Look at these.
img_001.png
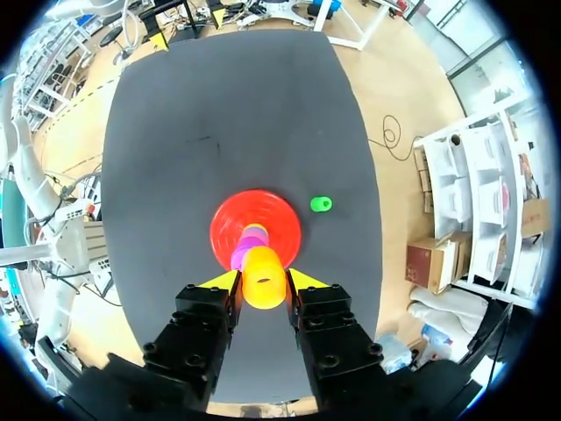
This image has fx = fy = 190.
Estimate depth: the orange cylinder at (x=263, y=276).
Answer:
0.104 metres.
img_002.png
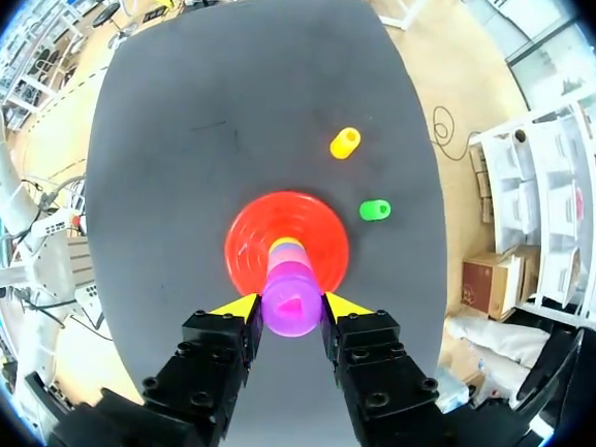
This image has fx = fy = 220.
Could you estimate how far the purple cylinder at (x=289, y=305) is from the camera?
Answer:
0.111 metres.
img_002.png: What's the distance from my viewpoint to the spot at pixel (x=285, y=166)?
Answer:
0.306 metres.
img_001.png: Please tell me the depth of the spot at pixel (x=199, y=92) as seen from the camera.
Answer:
0.354 metres.
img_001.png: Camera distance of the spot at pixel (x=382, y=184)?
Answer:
1.114 metres.
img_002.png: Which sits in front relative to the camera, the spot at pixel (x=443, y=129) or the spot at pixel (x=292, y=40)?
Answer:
The spot at pixel (x=292, y=40).
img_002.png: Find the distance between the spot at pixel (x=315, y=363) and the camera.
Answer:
0.310 metres.
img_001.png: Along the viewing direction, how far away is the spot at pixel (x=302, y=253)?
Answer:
0.356 metres.
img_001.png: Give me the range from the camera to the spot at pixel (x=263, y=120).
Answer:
0.358 metres.
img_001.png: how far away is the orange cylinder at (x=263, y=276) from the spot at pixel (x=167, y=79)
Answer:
0.523 metres.
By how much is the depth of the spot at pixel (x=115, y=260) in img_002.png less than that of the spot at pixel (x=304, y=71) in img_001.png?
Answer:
0.070 metres.
